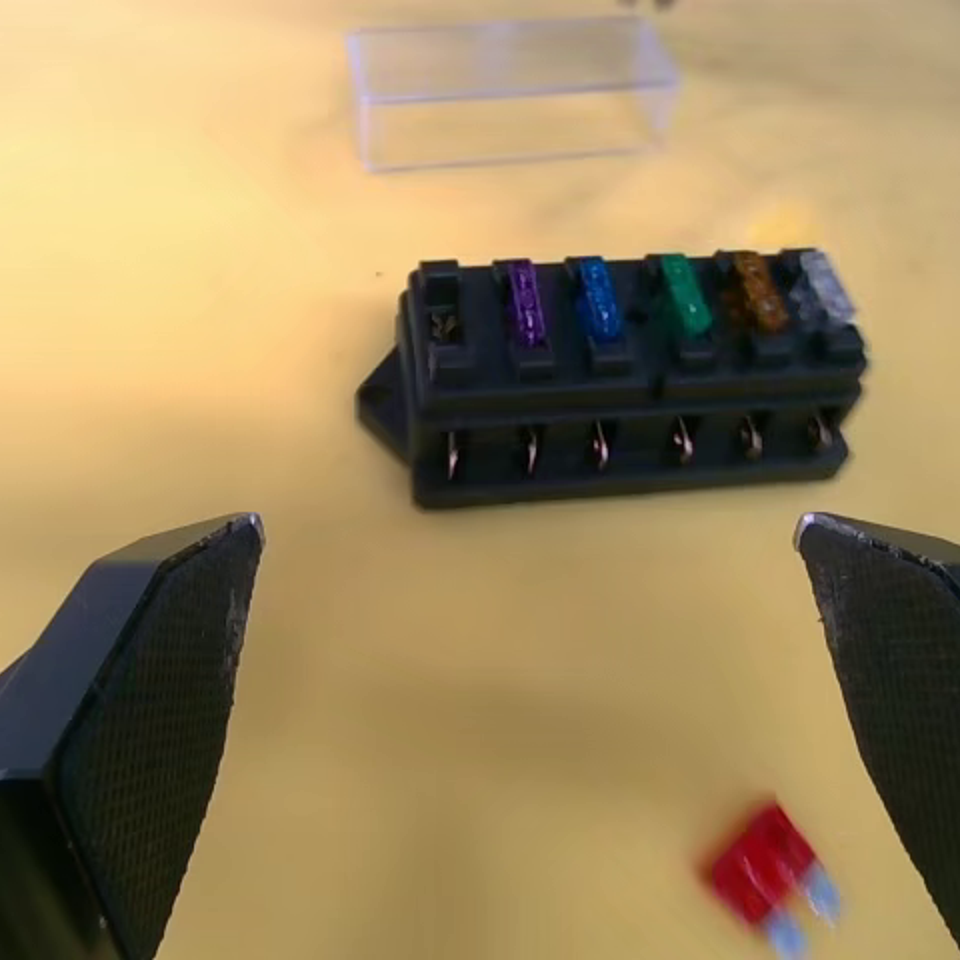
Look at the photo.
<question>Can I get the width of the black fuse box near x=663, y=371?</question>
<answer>Approx. 4.9 centimetres.</answer>
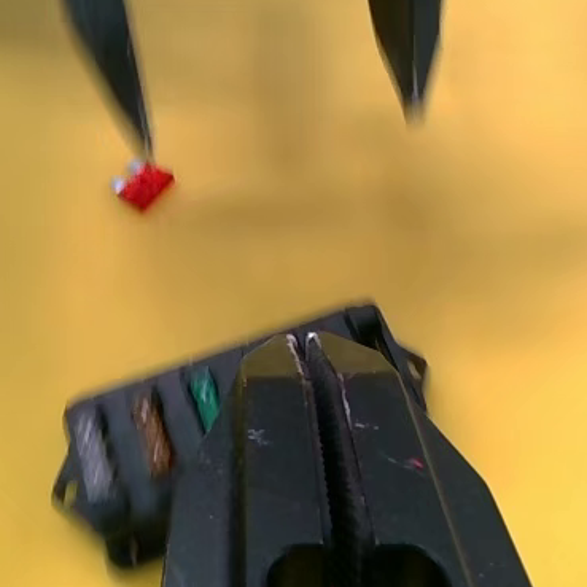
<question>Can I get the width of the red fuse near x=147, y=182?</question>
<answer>Approx. 1.7 centimetres.</answer>
